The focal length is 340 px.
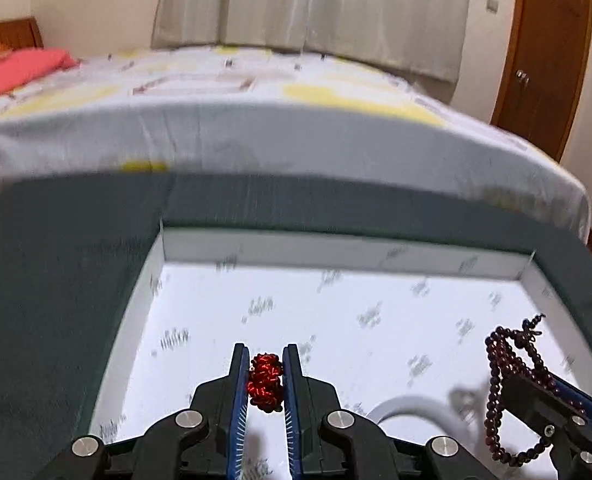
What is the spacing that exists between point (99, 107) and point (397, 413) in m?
0.514

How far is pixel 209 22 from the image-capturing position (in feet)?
4.719

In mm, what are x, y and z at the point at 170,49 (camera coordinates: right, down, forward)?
(-632, -1033, 1487)

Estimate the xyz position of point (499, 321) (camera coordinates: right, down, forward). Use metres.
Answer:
(0.165, 0.060, 0.228)

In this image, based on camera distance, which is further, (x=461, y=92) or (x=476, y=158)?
(x=461, y=92)

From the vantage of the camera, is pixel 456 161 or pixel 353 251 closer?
pixel 353 251

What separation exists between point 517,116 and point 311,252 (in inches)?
91.78

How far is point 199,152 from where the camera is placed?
42.9cm

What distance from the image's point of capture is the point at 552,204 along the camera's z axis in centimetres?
49.5

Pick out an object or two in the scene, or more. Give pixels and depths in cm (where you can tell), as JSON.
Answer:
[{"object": "door", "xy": [544, 25]}, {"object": "beads", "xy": [493, 367], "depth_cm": 14.4}, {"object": "small red knotted ornament", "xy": [265, 381], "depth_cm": 10.6}, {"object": "white tray", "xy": [321, 248], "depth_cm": 24.2}, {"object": "white bangle", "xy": [408, 406]}, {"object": "bed", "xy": [212, 106], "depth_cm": 41.9}]

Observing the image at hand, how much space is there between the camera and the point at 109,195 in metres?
0.331

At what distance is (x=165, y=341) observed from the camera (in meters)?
0.178

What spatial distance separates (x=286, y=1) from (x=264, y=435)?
1798mm

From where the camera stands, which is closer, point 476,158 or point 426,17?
point 476,158

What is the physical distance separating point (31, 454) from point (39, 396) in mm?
36

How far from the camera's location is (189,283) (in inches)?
8.66

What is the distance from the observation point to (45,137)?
15.66 inches

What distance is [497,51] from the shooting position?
1580 millimetres
